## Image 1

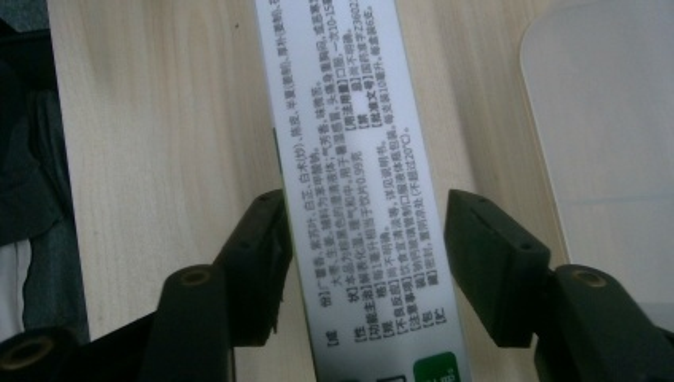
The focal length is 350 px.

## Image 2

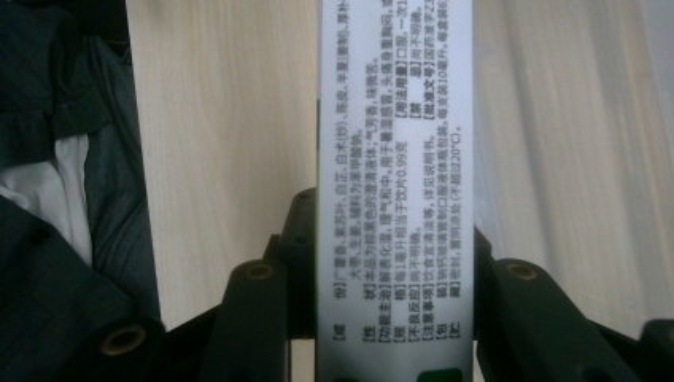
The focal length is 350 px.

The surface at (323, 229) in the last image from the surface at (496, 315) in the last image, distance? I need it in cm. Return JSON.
{"estimate_cm": 3.7}
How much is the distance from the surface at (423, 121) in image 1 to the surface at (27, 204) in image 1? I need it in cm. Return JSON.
{"estimate_cm": 27.4}
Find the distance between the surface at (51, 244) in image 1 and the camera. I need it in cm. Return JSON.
{"estimate_cm": 24.4}
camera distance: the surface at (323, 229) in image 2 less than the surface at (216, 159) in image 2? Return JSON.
{"estimate": true}
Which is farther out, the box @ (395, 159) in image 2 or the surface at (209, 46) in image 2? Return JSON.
{"estimate": "surface at (209, 46) in image 2"}
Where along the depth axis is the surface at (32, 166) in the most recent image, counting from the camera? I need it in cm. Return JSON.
{"estimate_cm": 32.4}
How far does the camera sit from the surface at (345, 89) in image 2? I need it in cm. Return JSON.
{"estimate_cm": 6.7}
